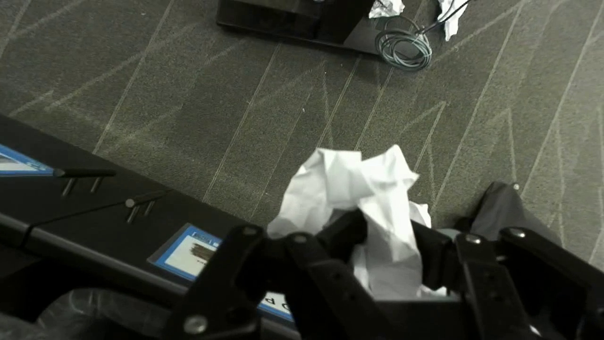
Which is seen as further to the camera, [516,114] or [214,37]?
[516,114]

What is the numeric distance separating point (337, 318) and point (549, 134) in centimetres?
138.0

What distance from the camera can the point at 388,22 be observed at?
3.482 ft

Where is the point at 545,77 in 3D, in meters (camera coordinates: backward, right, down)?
(-1.168, 0.816, -0.319)

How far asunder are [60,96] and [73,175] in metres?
0.662

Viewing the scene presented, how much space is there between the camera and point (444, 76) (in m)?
1.103

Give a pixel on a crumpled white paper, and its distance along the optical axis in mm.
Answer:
(377, 202), 147 mm

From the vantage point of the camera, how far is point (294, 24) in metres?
0.953

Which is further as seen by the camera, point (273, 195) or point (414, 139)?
point (414, 139)

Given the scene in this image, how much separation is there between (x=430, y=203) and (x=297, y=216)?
103.0 centimetres

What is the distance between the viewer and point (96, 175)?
1.525 ft

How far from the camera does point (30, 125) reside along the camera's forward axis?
897mm

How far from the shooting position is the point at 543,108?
3.833ft

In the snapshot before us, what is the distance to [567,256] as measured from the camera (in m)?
0.113

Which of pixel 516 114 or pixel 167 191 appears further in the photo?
pixel 516 114

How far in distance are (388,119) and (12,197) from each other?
3.064 ft

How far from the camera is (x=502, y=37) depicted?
44.81 inches

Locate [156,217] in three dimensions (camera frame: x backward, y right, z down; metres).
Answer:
(-0.498, -0.211, 0.066)
